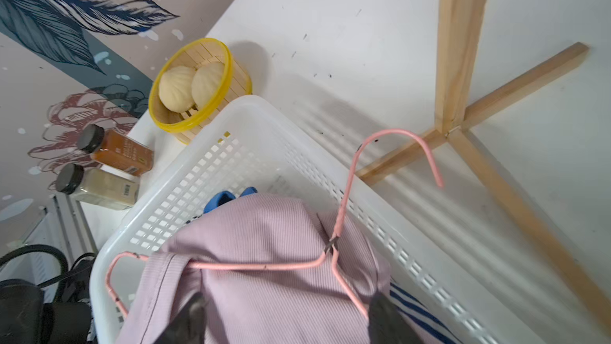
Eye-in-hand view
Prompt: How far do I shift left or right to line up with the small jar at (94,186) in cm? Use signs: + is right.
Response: -29.7

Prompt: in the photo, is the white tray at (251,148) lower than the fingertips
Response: no

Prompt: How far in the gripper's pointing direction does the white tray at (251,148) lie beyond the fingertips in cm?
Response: 22.4

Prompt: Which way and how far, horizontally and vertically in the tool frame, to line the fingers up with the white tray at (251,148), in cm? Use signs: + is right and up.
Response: [-4.3, -4.8]

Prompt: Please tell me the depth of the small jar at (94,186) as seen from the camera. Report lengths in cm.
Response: 40.6

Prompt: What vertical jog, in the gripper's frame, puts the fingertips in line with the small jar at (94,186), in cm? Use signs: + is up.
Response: -13.4

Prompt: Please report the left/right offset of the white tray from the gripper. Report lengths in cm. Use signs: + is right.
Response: -4.3

